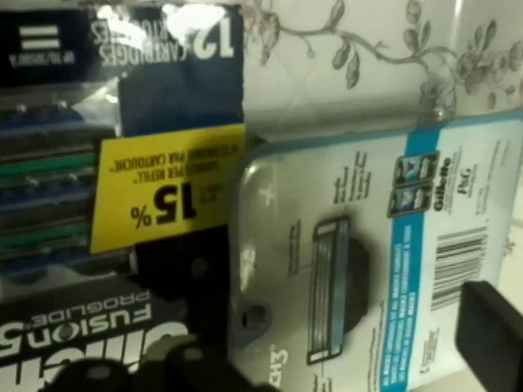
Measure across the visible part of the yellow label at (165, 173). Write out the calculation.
Physical span ≈ 2.9 cm
Opposite edges: (160, 133), (173, 235)
Span in the image = √((173 - 160)² + (235 - 133)²) = 103 px
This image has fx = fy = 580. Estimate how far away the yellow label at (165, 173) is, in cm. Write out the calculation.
Distance = focal length · physical span / span in the image = 580 · 2.9 / 103 = 16.3 cm
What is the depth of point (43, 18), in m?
0.128
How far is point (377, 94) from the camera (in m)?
0.196
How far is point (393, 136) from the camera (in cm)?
15.9
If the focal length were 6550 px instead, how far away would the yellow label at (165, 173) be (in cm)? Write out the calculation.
Distance = focal length · physical span / span in the image = 6550 · 2.9 / 103 = 184.4 cm
